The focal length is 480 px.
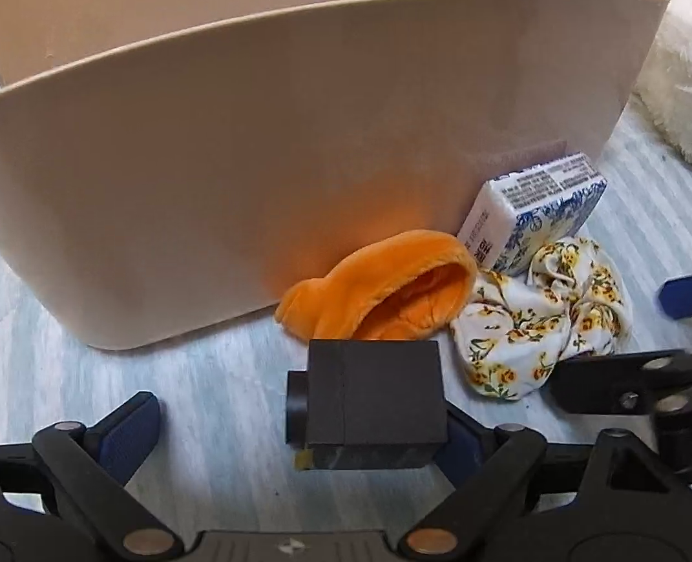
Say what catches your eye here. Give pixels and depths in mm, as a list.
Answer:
- scrunchie [537, 336]: 151 mm
- bin [291, 123]: 108 mm

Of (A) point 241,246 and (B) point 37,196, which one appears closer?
(B) point 37,196

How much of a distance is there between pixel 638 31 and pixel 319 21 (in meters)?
0.142

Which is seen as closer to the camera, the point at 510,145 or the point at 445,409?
the point at 445,409

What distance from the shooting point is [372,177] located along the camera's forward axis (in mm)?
136

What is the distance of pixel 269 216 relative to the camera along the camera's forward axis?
0.428 ft

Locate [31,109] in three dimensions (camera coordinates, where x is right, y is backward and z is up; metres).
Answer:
(-0.060, -0.075, 0.034)

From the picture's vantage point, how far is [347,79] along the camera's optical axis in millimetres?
104

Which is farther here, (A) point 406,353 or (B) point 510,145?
(B) point 510,145

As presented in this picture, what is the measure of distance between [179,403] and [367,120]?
109 mm

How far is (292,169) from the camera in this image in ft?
0.393

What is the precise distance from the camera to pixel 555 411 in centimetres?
16.1

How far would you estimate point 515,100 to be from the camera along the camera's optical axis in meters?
0.138

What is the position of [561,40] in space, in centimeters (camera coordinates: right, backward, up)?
(6.9, -12.6, 7.4)

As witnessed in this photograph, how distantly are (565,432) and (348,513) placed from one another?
0.271ft

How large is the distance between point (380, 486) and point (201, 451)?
58mm

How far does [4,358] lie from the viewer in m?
0.152

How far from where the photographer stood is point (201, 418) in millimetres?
151
